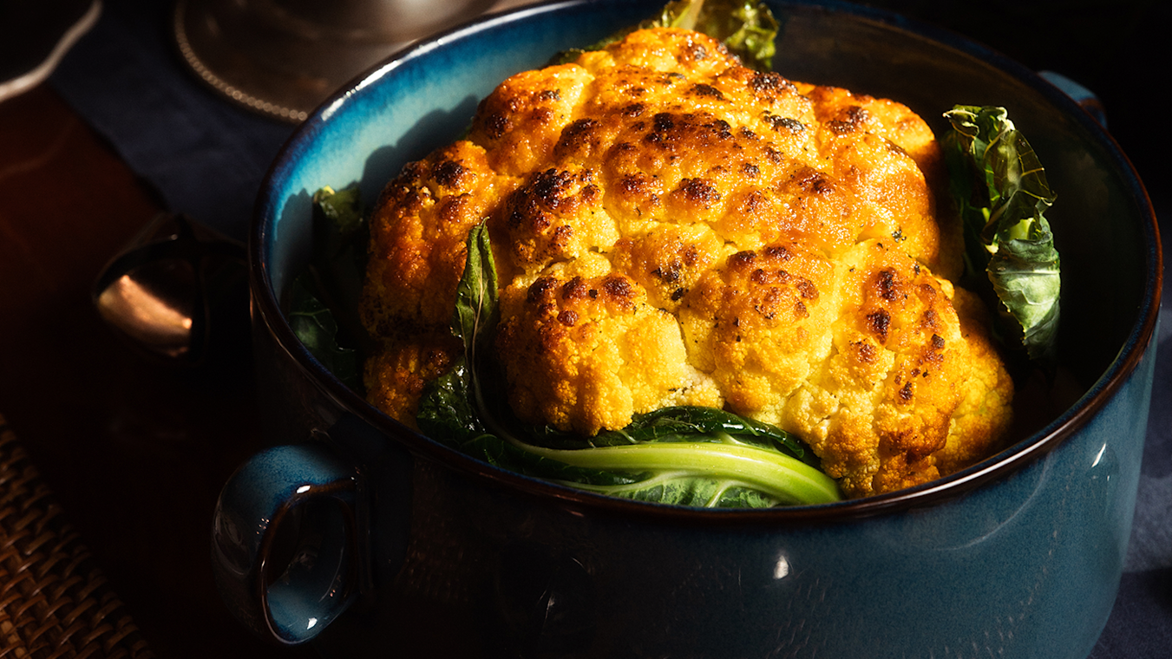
- Give me the longest visible dimension of the browned cauliflower floret at 700,263. Roughly is fine.
- Best guess, 16 centimeters.
- please estimate depth for the browned cauliflower floret at 700,263
Roughly is fine.
- Estimated at 41 centimeters.
